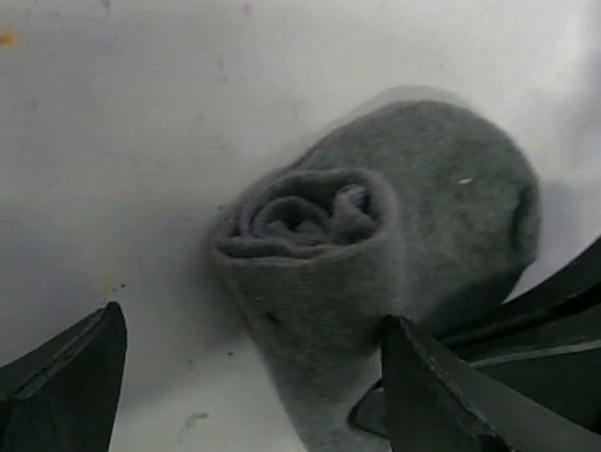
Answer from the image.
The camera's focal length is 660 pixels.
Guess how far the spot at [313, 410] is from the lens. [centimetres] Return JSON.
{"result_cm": 17.4}
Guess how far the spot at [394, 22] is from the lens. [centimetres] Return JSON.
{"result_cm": 19.5}
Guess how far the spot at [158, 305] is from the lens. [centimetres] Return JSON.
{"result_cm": 16.5}
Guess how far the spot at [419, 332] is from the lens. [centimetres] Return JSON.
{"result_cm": 12.6}
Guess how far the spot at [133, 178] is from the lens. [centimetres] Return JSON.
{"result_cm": 15.3}
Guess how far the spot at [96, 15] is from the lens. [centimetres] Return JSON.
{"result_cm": 13.9}
